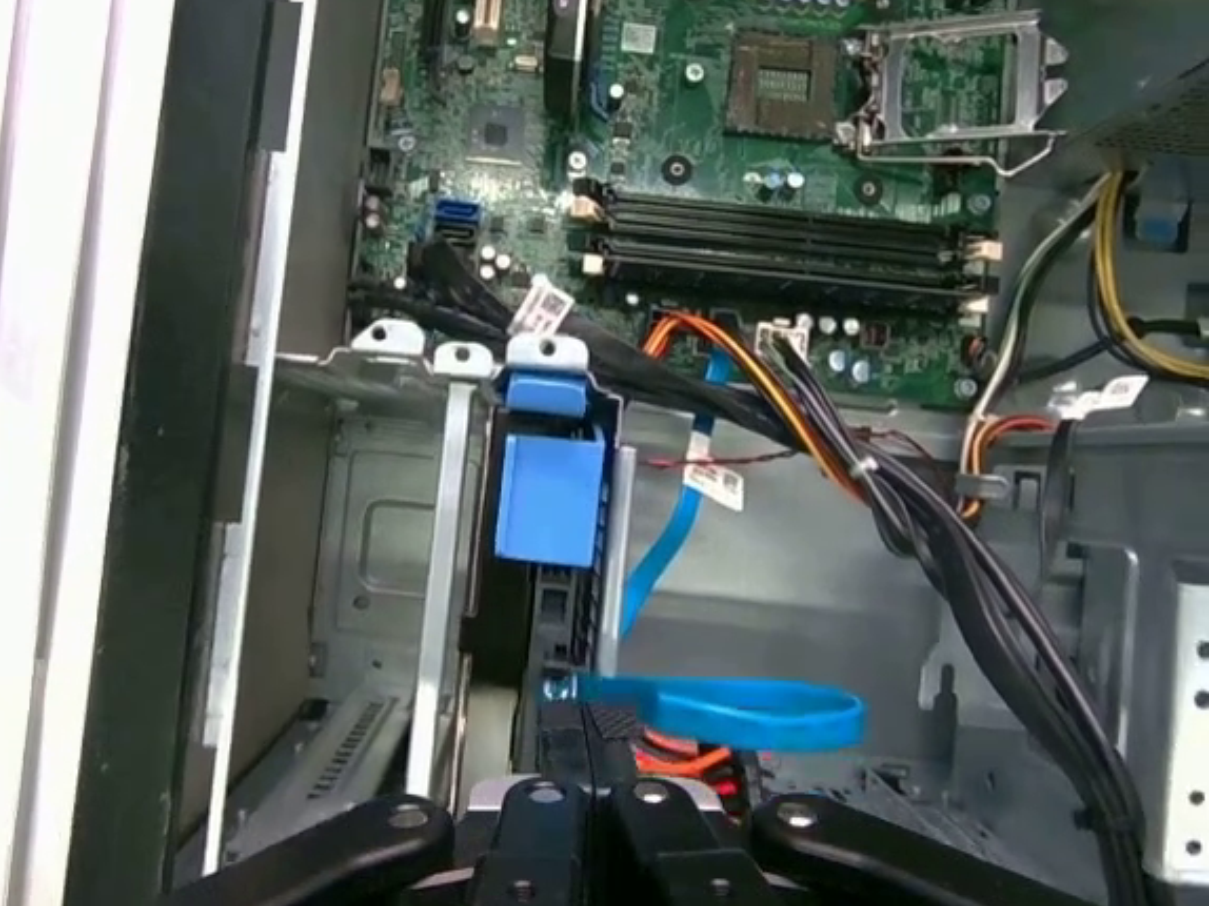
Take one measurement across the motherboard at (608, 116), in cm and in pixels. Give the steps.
Physical span: about 23.8 cm
Edges: (377, 92), (995, 157)
Span in the image = sqrt((995 - 377)^2 + (157 - 92)^2) = 621 px
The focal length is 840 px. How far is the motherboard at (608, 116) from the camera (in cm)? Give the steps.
Depth = focal length * physical span / span in the image = 840 * 23.8 / 621 = 32.2 cm
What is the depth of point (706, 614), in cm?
33.2
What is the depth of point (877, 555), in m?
0.333
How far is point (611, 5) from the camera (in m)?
0.328
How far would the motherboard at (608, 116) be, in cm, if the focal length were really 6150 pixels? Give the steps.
Depth = focal length * physical span / span in the image = 6150 * 23.8 / 621 = 235.7 cm
